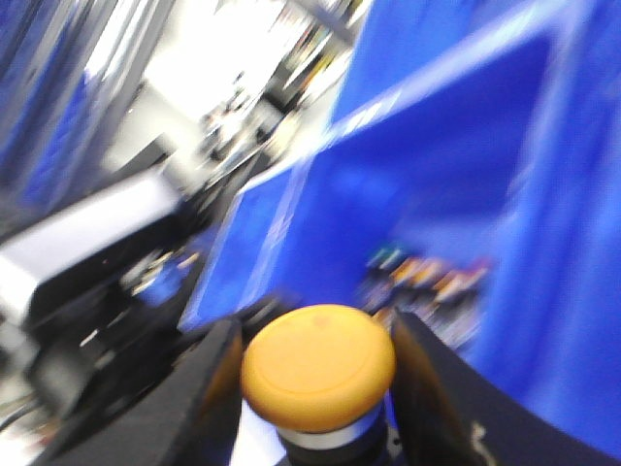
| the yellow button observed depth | 107 mm |
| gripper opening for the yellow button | 34 mm |
